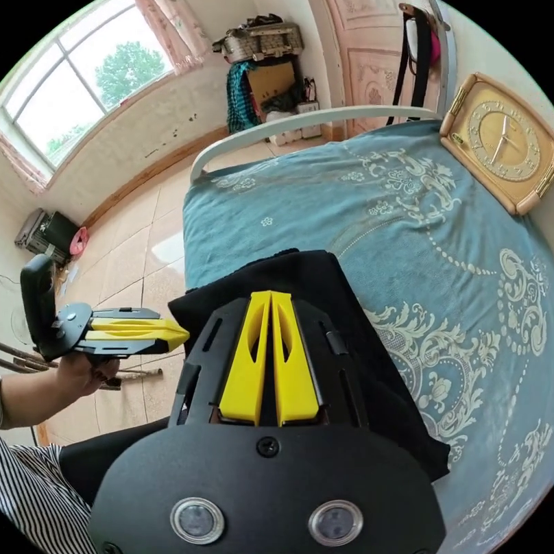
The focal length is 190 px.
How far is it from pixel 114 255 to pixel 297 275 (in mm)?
2398

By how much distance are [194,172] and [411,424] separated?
0.776m

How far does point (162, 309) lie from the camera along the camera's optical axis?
3.914 ft

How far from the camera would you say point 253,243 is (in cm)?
41.2

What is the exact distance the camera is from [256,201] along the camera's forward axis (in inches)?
18.63

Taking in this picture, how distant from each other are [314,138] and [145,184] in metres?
2.493

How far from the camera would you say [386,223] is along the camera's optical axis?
0.367m

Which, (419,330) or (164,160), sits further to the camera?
(164,160)

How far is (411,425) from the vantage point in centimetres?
17.7

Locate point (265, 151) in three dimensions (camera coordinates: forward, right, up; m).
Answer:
(1.864, -0.112, 1.371)

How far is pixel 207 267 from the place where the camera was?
16.24 inches

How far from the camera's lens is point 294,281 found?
29.0cm

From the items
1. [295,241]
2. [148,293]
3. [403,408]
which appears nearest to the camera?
[403,408]

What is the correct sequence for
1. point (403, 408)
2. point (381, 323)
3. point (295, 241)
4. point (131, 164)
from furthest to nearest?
point (131, 164) > point (295, 241) > point (381, 323) > point (403, 408)

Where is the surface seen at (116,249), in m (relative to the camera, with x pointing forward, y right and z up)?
(1.779, -1.874, 0.372)

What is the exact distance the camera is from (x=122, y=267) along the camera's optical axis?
5.164 ft

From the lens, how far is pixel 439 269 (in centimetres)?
29.7

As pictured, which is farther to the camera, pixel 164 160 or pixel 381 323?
pixel 164 160

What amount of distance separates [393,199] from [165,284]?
57.19 inches

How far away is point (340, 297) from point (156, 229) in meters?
1.977

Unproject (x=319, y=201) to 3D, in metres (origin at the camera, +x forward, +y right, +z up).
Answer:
(0.431, 0.099, 0.179)

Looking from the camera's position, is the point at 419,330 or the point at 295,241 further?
the point at 295,241

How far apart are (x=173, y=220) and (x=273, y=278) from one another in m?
1.772
